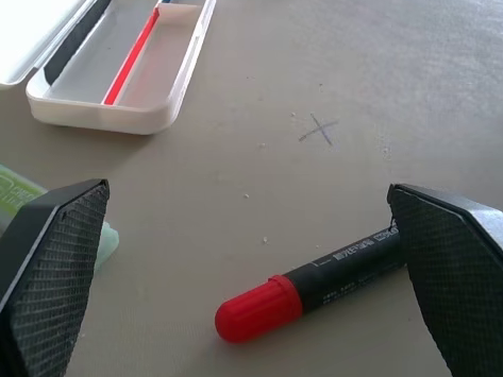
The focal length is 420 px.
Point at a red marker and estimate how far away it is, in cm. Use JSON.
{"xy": [314, 285], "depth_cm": 16.2}
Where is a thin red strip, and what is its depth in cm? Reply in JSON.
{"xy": [149, 26], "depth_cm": 29.6}
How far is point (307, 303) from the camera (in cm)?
16.0
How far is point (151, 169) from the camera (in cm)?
21.7
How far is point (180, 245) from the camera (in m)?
0.187
